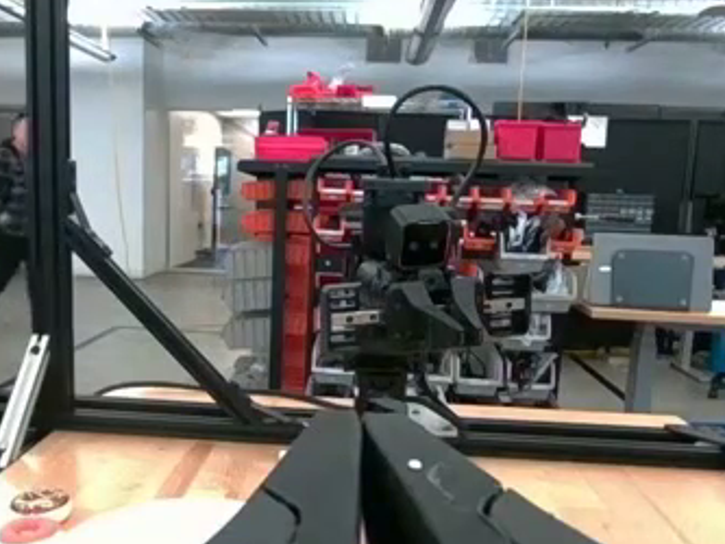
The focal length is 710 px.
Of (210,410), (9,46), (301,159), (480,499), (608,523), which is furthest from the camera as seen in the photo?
(9,46)

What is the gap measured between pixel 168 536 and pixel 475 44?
15.908 feet

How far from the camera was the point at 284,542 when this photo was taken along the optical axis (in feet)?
0.201

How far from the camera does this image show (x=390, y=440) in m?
0.090

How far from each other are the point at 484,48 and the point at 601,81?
31.57 inches

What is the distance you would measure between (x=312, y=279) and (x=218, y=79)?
285.6cm

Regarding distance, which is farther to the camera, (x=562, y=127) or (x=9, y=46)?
(x=9, y=46)

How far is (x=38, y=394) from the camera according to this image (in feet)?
2.316

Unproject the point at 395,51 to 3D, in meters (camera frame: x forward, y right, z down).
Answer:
(4.930, 0.206, -1.505)

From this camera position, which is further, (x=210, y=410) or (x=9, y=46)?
(x=9, y=46)

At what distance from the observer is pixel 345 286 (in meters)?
0.588

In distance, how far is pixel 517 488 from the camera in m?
0.653

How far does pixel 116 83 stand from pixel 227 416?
450.7 cm

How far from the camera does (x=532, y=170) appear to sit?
222.2cm

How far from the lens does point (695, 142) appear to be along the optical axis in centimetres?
400.5

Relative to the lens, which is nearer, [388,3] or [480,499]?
[480,499]

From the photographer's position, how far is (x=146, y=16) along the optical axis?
4.654m

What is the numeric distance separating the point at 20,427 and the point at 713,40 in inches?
207.50

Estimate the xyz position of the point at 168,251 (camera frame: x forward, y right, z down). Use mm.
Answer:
(4797, -1353, -142)

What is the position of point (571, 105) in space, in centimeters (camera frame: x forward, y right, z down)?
(476.7, 133.4, -107.2)

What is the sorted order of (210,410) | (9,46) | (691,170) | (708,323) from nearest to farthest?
(210,410) → (708,323) → (691,170) → (9,46)

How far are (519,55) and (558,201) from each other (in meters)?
3.011

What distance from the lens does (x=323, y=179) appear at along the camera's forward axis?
2.421 metres
